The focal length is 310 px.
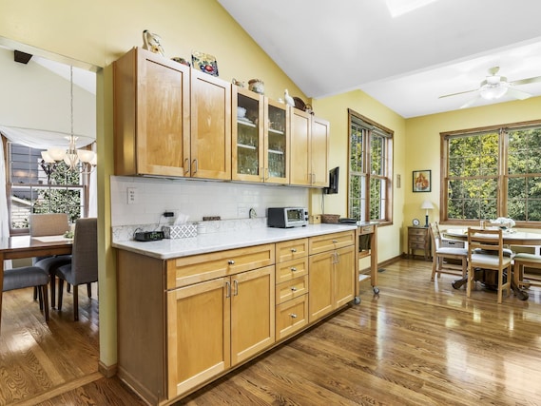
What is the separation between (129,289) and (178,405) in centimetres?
75

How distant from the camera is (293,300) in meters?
2.55

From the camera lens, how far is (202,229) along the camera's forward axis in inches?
101

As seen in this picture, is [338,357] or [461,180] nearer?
[338,357]

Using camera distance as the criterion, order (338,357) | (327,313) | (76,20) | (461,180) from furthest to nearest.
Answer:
1. (461,180)
2. (327,313)
3. (338,357)
4. (76,20)

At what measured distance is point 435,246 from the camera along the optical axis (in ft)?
15.0

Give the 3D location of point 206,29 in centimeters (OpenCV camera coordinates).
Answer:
(-56, -153, 270)

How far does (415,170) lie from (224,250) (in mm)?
5597

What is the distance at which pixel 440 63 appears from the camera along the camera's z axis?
9.54 ft

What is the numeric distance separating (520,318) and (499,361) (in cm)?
121

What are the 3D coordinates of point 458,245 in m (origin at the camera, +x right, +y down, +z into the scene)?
(3.52, 0.80, 5.71)

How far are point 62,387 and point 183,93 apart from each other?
2.09m

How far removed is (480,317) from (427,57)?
8.72 ft

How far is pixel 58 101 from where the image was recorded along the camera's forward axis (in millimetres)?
4896

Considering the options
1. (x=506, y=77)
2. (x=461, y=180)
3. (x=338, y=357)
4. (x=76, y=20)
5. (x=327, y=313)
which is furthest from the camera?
(x=461, y=180)

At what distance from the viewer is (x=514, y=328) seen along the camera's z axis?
286cm

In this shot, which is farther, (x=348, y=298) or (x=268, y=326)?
(x=348, y=298)

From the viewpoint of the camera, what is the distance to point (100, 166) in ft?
6.88

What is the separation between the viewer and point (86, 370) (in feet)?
7.19

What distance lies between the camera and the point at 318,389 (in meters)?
1.95

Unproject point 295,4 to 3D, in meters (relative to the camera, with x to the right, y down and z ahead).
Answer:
(0.21, -1.72, 2.66)

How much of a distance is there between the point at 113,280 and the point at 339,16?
9.32 feet

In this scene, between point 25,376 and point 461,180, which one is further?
point 461,180
